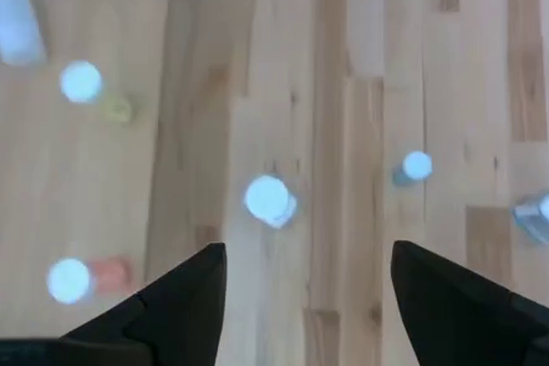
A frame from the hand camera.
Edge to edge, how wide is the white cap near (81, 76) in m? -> 0.03
